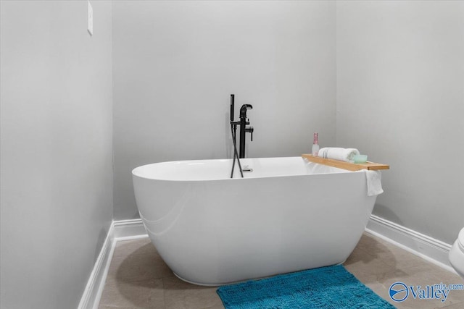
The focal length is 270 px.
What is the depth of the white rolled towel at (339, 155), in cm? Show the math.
Endpoints: (318, 152), (359, 154)
Real size ≈ 28.9 cm
Apparent size = √((359 − 318)² + (154 − 152)²) = 41 px
Depth = focal length × real size / apparent size = 270 × 28.9 / 41 = 190.3 cm
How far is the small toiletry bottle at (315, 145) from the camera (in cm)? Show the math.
Endpoints: (317, 132), (314, 155)
Real size ≈ 18.9 cm
Apparent size = √((317 − 314)² + (155 − 132)²) = 23 px
Depth = focal length × real size / apparent size = 270 × 18.9 / 23 = 221.9 cm
